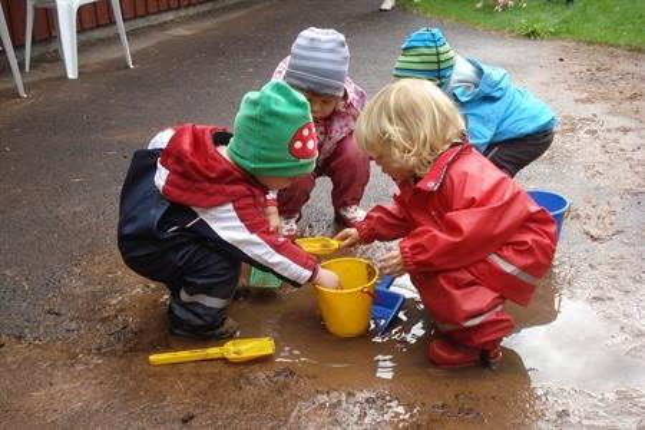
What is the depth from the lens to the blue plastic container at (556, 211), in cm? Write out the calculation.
Edge pixels: (529, 189), (560, 234)
Real size across the view ≈ 22.5 cm
Size in pixels = √((560 - 529)² + (234 - 189)²) = 55 px
Focal length ≈ 820 px
Depth = focal length · real size / size in pixels = 820 · 22.5 / 55 = 335.5 cm
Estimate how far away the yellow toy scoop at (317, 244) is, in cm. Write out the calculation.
Edge pixels: (295, 242), (339, 242)
Real size across the view ≈ 16.7 cm
Size in pixels = 339 - 295 = 44 px
Depth = focal length · real size / size in pixels = 820 · 16.7 / 44 = 311.2 cm
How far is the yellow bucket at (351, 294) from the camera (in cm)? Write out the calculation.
Edge pixels: (346, 257), (346, 337)
Real size across the view ≈ 26.3 cm
Size in pixels = 337 - 257 = 80 px
Depth = focal length · real size / size in pixels = 820 · 26.3 / 80 = 269.6 cm
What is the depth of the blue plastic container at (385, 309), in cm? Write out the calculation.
Edge pixels: (389, 275), (381, 334)
Real size across the view ≈ 21.2 cm
Size in pixels = √((389 - 381)² + (334 - 275)²) = 60 px
Depth = focal length · real size / size in pixels = 820 · 21.2 / 60 = 289.7 cm
